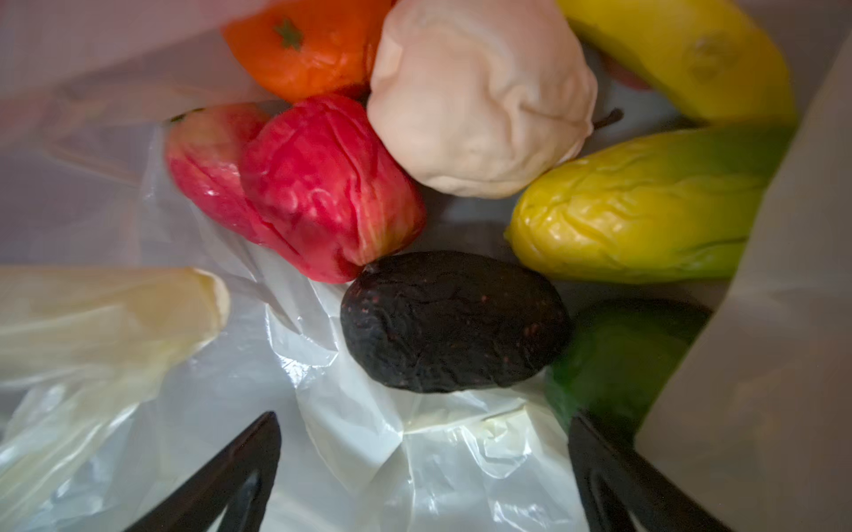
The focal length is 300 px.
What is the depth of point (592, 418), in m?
0.086
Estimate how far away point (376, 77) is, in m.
0.104
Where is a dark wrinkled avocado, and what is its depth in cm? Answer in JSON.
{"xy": [451, 320], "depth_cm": 9.9}
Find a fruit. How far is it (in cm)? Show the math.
Pixel: (640, 213)
Endpoints: (646, 136), (655, 281)
Apparent span = √((655 − 646)² + (281 − 136)²) = 145 px
Actual span ≈ 4.1 cm
Depth = focal length × actual span ÷ apparent span = 300 × 4.1 ÷ 145 = 8.5 cm
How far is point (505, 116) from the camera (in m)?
0.089
